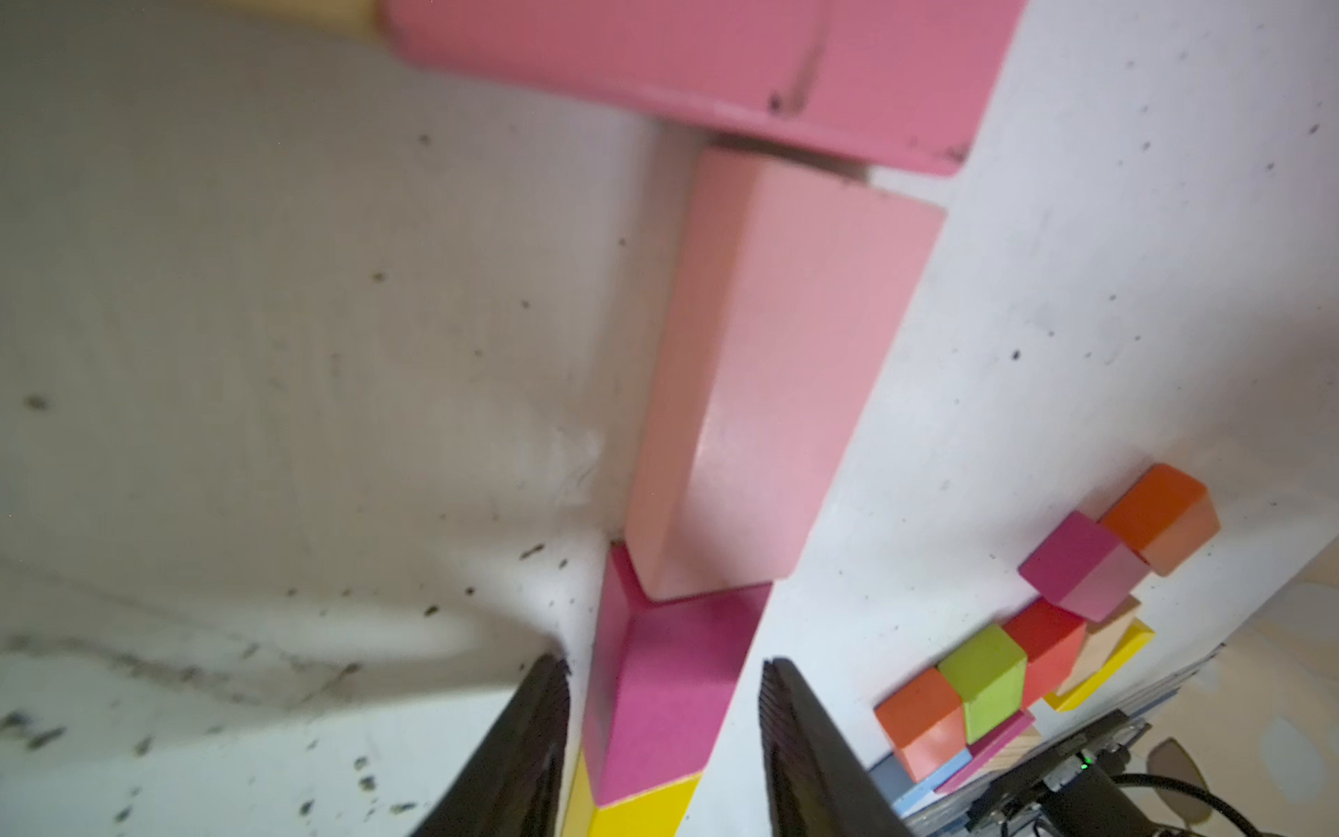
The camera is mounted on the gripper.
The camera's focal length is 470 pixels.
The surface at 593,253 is 0.00 metres above the table.
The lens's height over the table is 0.06 metres.
